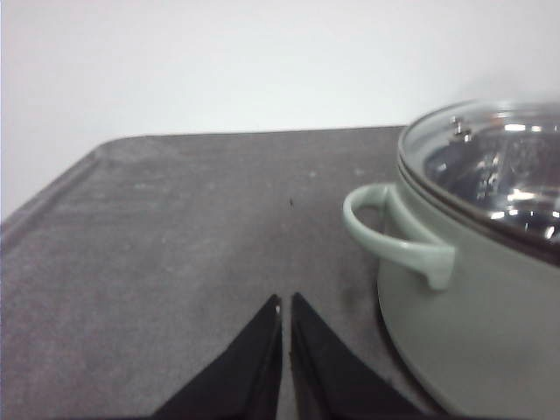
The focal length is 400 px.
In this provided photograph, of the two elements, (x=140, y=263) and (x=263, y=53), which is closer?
(x=140, y=263)

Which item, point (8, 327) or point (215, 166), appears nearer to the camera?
point (8, 327)

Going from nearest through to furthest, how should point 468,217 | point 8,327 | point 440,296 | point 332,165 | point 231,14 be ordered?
1. point 468,217
2. point 440,296
3. point 8,327
4. point 332,165
5. point 231,14

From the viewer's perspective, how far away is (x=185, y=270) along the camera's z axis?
0.383 meters

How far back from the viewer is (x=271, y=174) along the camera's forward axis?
0.574 m

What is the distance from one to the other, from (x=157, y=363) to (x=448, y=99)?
2.131ft

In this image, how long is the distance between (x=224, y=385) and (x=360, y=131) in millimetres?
687

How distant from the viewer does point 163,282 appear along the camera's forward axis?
1.212 ft

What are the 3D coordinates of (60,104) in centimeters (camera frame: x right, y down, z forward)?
(-41.9, -19.1, 72.6)

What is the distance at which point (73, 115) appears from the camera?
0.735m

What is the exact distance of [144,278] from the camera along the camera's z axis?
376mm

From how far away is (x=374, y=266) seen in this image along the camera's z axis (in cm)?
37.4

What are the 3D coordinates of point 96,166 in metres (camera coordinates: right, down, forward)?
(-0.311, -0.068, 0.639)

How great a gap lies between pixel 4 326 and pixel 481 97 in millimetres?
755

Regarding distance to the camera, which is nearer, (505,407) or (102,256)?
(505,407)

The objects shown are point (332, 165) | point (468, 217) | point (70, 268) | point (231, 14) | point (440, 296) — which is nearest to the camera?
point (468, 217)

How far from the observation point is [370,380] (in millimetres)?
79

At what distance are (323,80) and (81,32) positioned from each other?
41.6 cm

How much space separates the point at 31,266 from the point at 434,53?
661 millimetres

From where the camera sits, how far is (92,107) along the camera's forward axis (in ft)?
2.389

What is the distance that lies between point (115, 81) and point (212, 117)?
0.176 meters

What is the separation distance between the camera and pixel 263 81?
705mm

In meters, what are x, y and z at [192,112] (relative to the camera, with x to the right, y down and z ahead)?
(-0.182, -0.178, 0.732)
